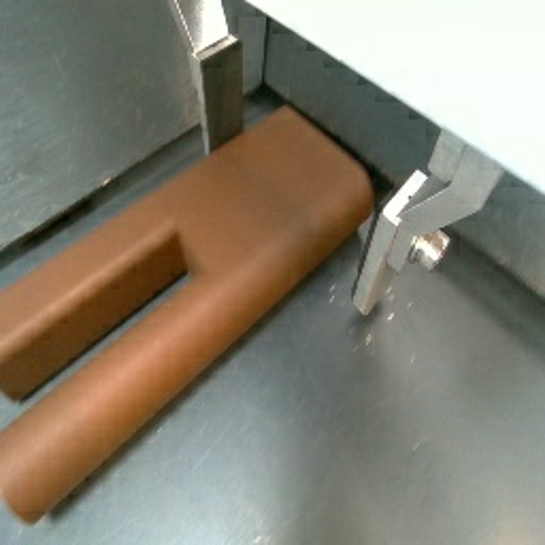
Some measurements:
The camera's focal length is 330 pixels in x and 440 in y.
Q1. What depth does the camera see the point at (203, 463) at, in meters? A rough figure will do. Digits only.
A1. 0.11

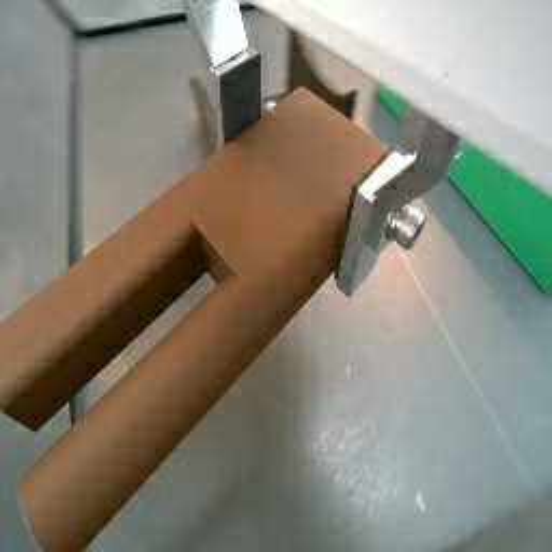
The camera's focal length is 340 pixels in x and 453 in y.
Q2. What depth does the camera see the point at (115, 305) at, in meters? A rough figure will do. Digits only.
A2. 0.12

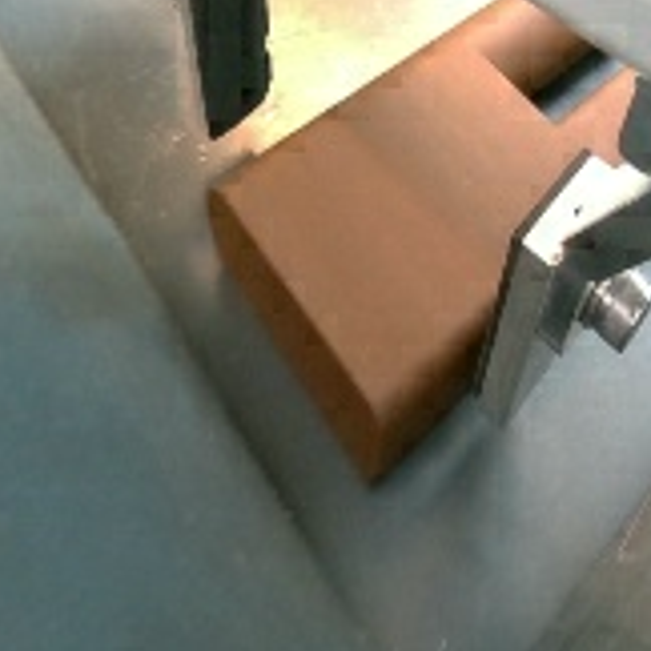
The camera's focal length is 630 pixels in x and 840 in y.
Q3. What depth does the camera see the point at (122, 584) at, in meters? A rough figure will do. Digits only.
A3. 0.09

